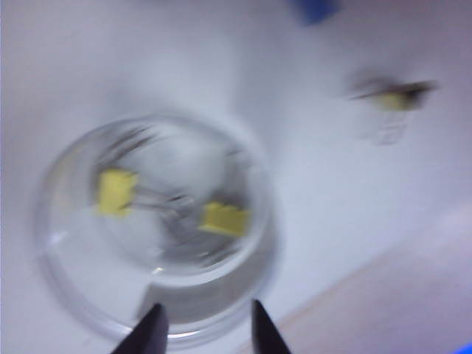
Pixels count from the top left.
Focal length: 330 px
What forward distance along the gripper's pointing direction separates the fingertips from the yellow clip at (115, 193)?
Close to 3.5 in.

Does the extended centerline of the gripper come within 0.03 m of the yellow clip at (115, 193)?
nope

